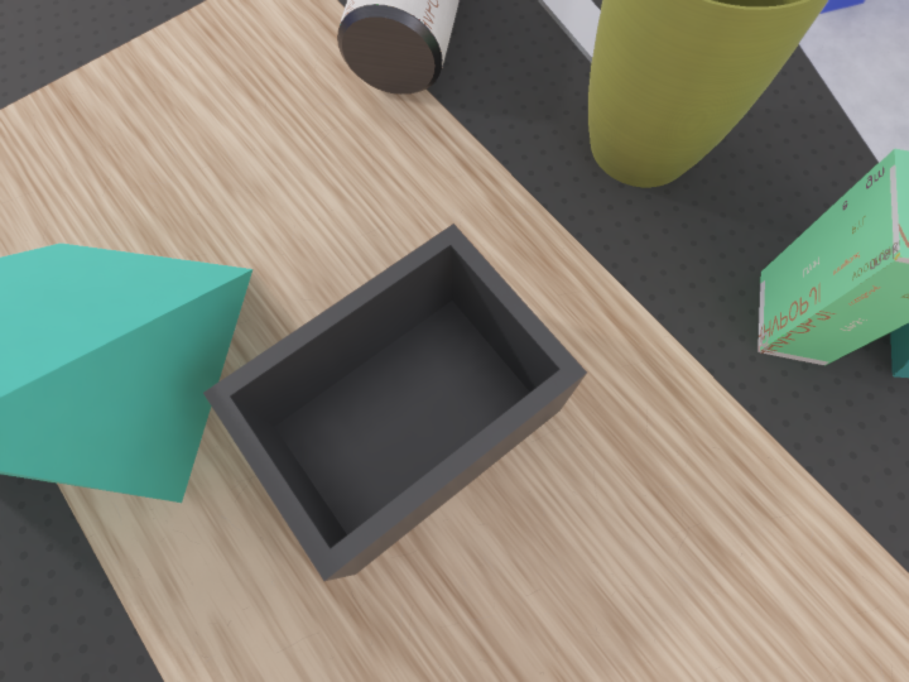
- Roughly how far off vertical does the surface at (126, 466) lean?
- 0°
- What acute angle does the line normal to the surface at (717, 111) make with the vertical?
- 86°
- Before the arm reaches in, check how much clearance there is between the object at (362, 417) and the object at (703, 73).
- 4 inches
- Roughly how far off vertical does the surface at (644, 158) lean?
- 11°
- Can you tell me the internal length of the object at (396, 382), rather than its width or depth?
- 5 inches
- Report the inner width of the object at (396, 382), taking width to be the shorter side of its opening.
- 3 inches
